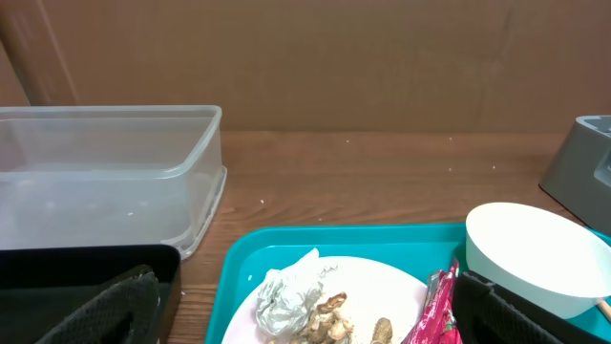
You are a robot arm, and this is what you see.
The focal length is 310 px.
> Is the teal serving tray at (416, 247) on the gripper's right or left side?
right
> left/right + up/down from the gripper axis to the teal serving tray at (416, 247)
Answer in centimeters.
right by 12.0; down by 14.8
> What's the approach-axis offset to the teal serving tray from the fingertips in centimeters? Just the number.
19.5
